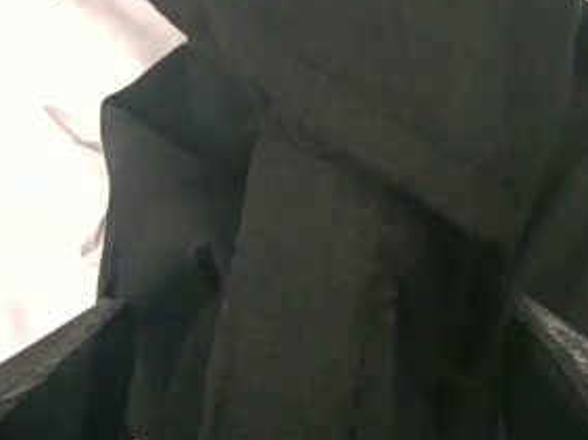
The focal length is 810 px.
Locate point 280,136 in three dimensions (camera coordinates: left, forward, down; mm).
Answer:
(2, 103, -11)

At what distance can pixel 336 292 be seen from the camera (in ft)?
0.329

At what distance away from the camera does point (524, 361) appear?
0.419ft

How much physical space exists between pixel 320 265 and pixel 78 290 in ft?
0.577

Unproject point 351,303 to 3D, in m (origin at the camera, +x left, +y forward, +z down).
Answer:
(-0.007, 0.100, 0.010)

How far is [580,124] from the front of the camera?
0.298m

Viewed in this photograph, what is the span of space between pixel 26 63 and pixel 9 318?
8.5 cm

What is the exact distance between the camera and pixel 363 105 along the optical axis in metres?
0.096

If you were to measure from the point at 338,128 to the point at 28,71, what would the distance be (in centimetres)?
20.8

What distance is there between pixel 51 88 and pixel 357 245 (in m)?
0.207

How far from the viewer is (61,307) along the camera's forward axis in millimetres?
261

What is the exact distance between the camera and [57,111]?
0.920 ft

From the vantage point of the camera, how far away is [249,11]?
99 mm

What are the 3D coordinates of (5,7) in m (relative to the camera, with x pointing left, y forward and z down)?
(0.096, 0.275, -0.071)

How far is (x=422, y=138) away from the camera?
95 millimetres

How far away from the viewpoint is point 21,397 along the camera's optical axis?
102mm
